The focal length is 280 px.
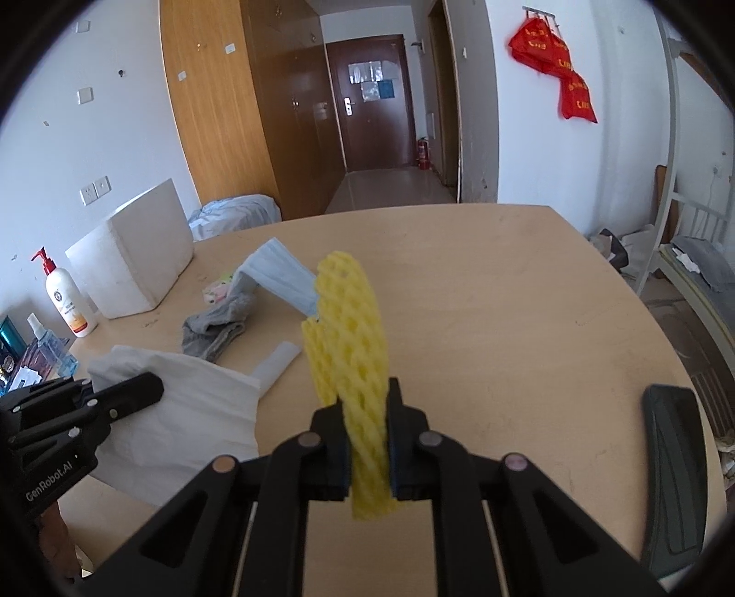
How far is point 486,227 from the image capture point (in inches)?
14.83

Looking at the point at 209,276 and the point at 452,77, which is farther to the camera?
the point at 452,77

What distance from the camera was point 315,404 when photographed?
0.199m

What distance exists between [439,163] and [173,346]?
10.539ft

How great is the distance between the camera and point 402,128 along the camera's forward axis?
10.559 ft

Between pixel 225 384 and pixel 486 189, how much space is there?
176.6cm

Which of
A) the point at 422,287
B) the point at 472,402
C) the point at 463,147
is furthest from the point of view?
the point at 463,147

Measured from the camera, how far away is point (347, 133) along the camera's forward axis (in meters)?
3.300

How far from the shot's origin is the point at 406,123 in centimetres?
316.0

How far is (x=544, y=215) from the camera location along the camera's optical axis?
0.397m

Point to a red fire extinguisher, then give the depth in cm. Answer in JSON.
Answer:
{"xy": [423, 153], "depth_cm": 327.3}

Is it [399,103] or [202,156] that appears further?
[399,103]

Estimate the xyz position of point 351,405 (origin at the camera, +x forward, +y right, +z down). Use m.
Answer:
(0.090, -0.006, 0.031)

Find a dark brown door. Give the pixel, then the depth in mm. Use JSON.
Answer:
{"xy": [370, 98], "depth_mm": 2954}

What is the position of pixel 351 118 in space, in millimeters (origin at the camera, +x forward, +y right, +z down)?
(3144, -233, -2623)

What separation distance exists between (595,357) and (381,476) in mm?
219

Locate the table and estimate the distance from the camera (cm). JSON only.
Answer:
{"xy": [505, 321], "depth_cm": 23.5}

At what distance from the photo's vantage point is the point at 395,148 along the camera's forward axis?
11.208ft

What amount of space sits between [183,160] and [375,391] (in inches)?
76.81

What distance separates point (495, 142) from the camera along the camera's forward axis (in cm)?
119.7
